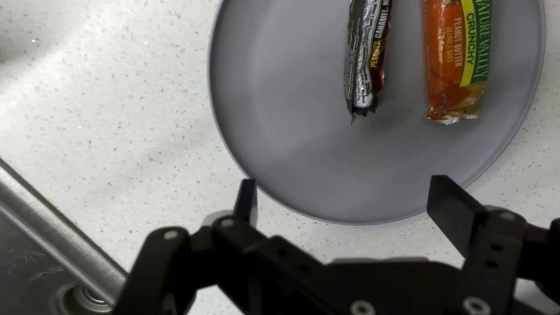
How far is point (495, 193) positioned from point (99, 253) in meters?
0.399

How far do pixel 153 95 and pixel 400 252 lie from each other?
28.7cm

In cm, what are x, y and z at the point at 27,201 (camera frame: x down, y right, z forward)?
(4.5, -23.8, 29.8)

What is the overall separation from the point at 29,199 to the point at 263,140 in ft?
0.742

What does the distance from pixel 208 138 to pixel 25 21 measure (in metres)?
0.160

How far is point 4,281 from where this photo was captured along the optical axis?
49.0 cm

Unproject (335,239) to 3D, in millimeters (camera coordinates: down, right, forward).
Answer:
(88, 54, 328)

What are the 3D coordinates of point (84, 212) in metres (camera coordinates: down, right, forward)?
(0.056, -0.189, 0.304)

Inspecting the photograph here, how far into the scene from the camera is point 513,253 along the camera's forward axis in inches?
3.43

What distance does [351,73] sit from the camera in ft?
0.777

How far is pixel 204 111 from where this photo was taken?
0.896ft

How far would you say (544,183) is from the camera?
313 millimetres

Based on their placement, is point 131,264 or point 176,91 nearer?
point 176,91

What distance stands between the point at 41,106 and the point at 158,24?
0.123 meters

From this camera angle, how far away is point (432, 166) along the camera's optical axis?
294mm

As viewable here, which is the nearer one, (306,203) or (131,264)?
(306,203)

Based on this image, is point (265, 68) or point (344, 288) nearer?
point (344, 288)

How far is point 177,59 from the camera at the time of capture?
10.09 inches

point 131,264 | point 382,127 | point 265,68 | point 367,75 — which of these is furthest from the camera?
point 131,264

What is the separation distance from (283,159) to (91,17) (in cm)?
18.7

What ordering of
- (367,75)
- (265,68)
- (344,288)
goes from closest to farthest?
(344,288)
(367,75)
(265,68)

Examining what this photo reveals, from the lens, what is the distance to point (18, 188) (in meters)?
0.293

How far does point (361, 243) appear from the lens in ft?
1.087
